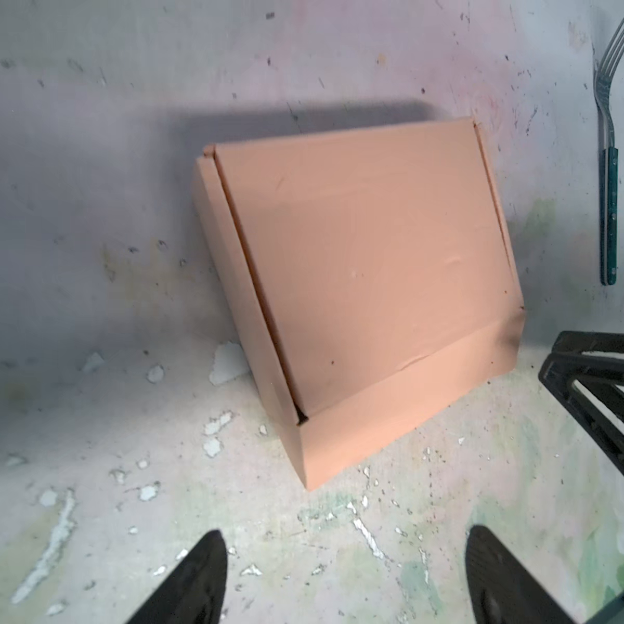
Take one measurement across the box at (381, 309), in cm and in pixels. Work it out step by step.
True span ≈ 13.9 cm
Edge pixels: (326, 133), (418, 424)
Span in the image = √((418 - 326)² + (424 - 133)²) = 305 px
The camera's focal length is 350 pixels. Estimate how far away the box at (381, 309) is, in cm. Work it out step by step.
Distance from the camera = focal length × true span / span in the image = 350 × 13.9 / 305 = 16.0 cm
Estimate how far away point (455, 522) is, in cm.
24.2
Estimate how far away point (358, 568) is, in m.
0.205
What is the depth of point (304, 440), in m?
0.142
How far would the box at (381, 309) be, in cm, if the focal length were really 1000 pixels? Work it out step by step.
Distance from the camera = focal length × true span / span in the image = 1000 × 13.9 / 305 = 45.6 cm
